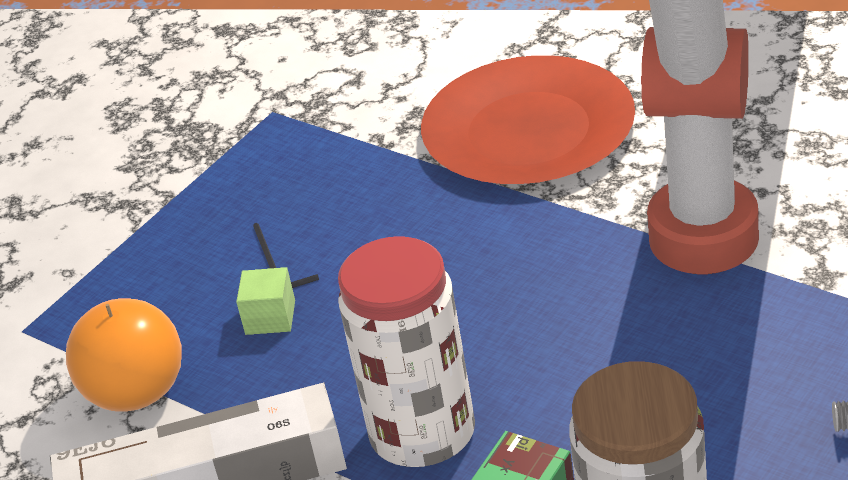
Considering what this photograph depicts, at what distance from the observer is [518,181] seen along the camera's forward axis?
135.8 cm

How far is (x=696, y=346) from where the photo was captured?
1.22 m

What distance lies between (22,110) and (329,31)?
0.28m

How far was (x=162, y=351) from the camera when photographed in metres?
1.21

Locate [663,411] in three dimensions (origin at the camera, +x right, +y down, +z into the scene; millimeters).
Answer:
(135, 97, 1013)

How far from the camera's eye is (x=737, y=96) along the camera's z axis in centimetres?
117.2

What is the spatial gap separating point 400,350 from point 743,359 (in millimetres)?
253

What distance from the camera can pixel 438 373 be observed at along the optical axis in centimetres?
111.5

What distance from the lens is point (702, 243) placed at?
1.25 m

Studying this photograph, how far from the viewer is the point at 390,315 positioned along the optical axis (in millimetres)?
1078

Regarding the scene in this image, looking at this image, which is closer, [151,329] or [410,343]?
[410,343]

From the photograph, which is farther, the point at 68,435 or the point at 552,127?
the point at 552,127

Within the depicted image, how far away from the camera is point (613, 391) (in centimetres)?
103.0

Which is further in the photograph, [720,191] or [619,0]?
[619,0]

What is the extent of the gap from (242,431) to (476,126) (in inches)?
15.25

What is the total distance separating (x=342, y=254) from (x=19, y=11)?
0.52m

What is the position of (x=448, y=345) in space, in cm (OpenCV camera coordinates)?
(1.5, 6.5, 111.1)

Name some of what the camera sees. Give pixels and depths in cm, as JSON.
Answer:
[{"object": "hex key", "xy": [272, 263], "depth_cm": 134.0}, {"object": "block", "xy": [266, 301], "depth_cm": 126.6}]
